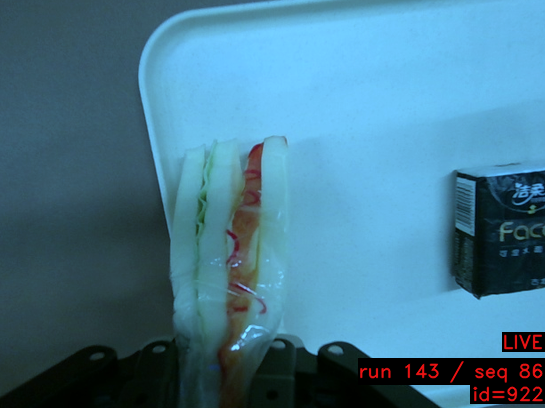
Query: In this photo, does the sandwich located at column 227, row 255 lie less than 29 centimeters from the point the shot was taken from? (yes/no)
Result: yes
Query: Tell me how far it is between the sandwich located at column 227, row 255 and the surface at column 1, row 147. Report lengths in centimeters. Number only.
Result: 15.3
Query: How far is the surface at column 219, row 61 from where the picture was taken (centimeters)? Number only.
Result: 18.5
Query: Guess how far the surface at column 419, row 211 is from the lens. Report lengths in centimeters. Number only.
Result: 21.1
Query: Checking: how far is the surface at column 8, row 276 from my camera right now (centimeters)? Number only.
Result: 20.1
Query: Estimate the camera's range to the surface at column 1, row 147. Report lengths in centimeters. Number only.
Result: 18.7
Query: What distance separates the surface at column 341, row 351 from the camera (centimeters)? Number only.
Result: 11.1
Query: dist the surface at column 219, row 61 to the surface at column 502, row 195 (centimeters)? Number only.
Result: 16.7
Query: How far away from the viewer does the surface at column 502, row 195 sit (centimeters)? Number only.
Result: 18.3
